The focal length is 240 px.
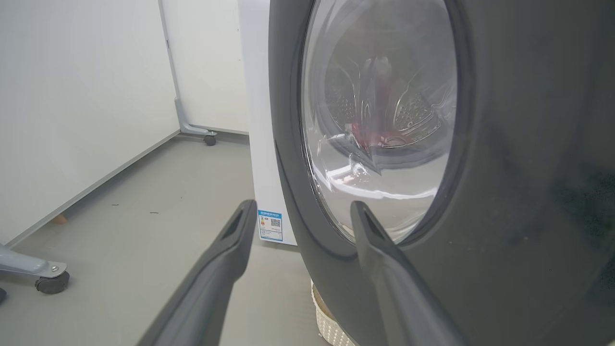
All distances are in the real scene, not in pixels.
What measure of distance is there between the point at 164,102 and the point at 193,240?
730 millimetres

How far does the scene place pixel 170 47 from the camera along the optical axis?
996 mm

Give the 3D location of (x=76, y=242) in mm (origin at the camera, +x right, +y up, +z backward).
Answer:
(-667, -162, -641)

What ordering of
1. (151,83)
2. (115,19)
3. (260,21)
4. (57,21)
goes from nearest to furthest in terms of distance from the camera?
(260,21), (57,21), (115,19), (151,83)

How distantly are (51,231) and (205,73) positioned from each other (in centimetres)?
80.8

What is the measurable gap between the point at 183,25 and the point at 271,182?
0.881 meters

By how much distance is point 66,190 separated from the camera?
0.663 m

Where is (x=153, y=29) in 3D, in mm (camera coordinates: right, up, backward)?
(-620, 632, -902)

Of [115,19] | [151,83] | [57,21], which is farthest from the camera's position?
[151,83]

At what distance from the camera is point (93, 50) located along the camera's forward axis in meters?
0.678

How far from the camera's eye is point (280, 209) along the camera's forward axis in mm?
580

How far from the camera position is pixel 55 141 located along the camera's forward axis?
61.5 cm

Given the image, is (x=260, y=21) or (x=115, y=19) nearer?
(x=260, y=21)

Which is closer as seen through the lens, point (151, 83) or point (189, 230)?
point (189, 230)

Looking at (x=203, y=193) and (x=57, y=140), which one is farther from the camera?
(x=203, y=193)

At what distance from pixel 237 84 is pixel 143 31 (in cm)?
38.6

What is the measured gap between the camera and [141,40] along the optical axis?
853mm

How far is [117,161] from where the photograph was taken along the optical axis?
0.841 metres

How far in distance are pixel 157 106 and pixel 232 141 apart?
373 mm

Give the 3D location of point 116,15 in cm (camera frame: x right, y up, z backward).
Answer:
(-63.6, 56.9, -72.8)

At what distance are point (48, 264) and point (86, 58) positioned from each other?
59.2cm

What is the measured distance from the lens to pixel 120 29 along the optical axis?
2.477 feet

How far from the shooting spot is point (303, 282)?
58.4 centimetres
